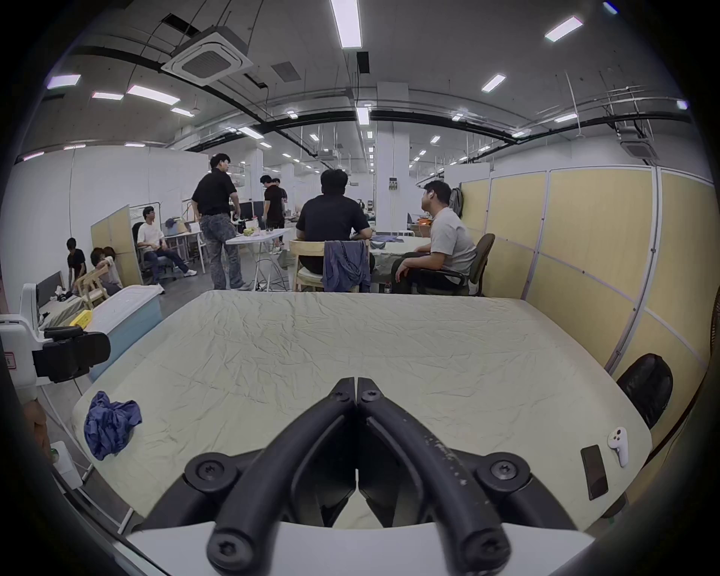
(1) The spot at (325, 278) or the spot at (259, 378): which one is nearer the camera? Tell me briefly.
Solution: The spot at (259, 378), I think.
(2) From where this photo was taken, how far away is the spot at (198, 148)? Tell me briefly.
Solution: The depth is 16.5 ft.
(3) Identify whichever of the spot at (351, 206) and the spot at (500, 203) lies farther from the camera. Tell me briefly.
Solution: The spot at (500, 203) is further.
